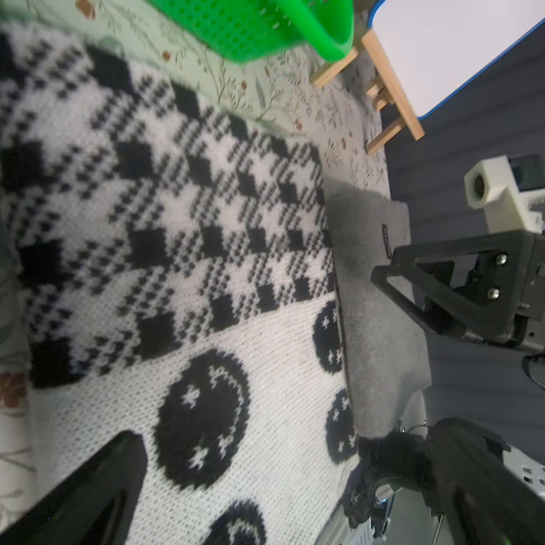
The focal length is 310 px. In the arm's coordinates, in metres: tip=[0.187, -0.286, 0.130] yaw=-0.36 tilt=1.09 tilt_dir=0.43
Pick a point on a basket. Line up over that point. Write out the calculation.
Basket: pixel (248, 29)
Where the gripper would land: (154, 412)
Gap right in the picture ≈ 0.046 m
Gap up in the picture ≈ 0.236 m
Picture right, in the arm's axes = (cos(yaw), sin(yaw)) = (cos(-0.36), sin(-0.36)) = (0.936, -0.352)
Picture up, in the arm's axes = (-sin(yaw), cos(yaw)) = (0.352, 0.936)
Move = gap right * picture right + gap up * picture up = 0.046 * (0.936, -0.352) + 0.236 * (0.352, 0.936) = (0.126, 0.205) m
New position = tip + move = (0.187, -0.286) + (0.126, 0.205) = (0.313, -0.081) m
Length of the move = sqrt(0.126^2 + 0.205^2) = 0.241 m
Lined up already (within 0.02 m)? 0.241 >= 0.02, so no
